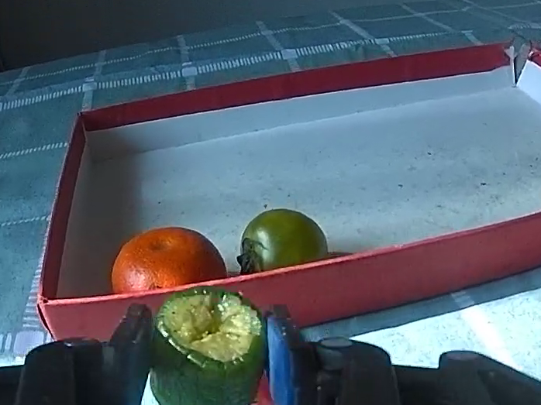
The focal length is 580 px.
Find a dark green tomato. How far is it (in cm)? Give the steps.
Location: (283, 238)
Opposite edges: (241, 245), (321, 230)
Apparent size = √((321 − 241)² + (245 − 230)²) = 81 px
Real size ≈ 3.3 cm
Distance = focal length × real size / apparent size = 580 × 3.3 / 81 = 23.6 cm
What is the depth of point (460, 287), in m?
0.22
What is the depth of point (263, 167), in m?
0.33
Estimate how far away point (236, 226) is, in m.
0.29
